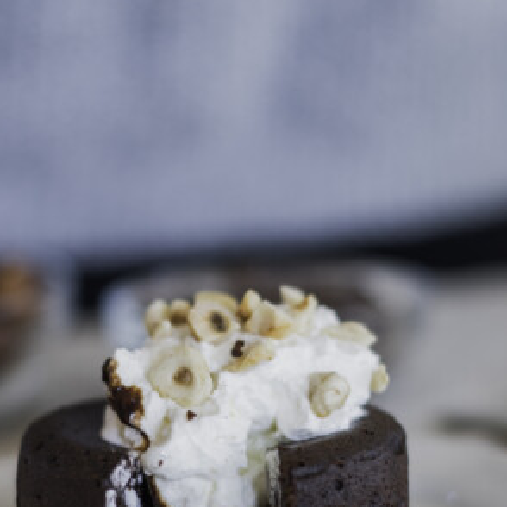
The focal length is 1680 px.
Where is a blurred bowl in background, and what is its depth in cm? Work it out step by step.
Position in the image: (321, 278)
Edge pixels: (104, 295), (425, 292)
Apparent span = √((425 - 104)² + (295 - 292)²) = 321 px
True span ≈ 9.6 cm
Depth = focal length · true span / apparent span = 1680 · 9.6 / 321 = 50.2 cm
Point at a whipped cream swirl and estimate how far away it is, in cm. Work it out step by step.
Position in the image: (233, 404)
Edge pixels: (154, 480), (330, 311)
Apparent span = √((330 - 154)² + (480 - 311)²) = 244 px
True span ≈ 4.8 cm
Depth = focal length · true span / apparent span = 1680 · 4.8 / 244 = 33.0 cm
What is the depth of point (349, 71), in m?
0.641
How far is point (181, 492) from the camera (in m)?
0.332
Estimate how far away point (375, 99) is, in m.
0.652
